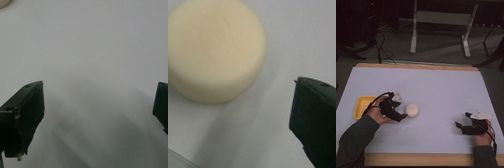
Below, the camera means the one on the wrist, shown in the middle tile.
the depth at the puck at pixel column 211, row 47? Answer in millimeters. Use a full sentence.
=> The depth of the puck at pixel column 211, row 47 is 137 mm.
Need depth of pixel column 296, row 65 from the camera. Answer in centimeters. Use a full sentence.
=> Pixel column 296, row 65 lies at roughly 18.4 cm from the camera.
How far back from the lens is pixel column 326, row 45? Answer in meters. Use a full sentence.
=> From the viewpoint of this photo, pixel column 326, row 45 is 0.193 m away.
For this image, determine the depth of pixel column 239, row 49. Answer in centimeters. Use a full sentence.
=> Pixel column 239, row 49 appears at a camera distance of 14.0 cm.
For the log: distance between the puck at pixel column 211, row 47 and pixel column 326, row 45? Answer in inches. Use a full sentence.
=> The Euclidean distance from the puck at pixel column 211, row 47 to pixel column 326, row 45 measures 3.6 in.
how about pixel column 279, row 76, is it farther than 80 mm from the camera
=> yes
